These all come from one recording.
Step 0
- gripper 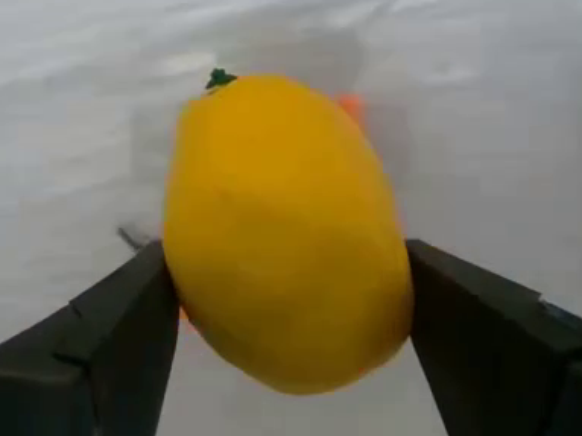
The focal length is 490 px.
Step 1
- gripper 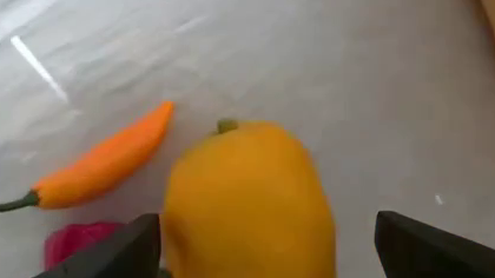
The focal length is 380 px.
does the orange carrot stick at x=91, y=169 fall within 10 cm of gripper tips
yes
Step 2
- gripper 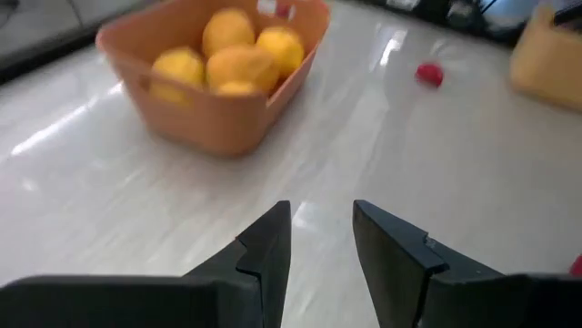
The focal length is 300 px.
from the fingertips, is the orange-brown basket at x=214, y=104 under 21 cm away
yes
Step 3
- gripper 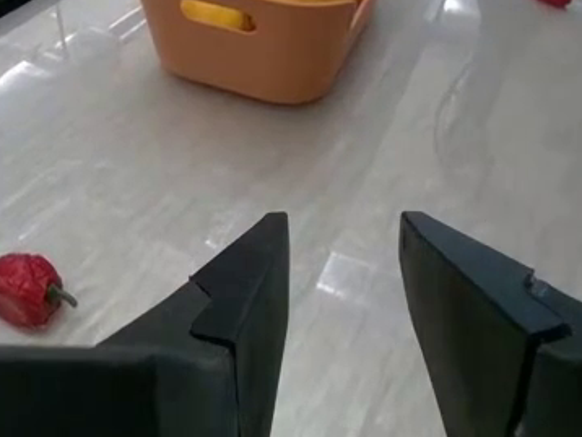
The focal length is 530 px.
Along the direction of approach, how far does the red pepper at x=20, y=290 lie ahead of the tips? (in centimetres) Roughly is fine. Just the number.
9
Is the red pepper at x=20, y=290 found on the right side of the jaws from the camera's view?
no
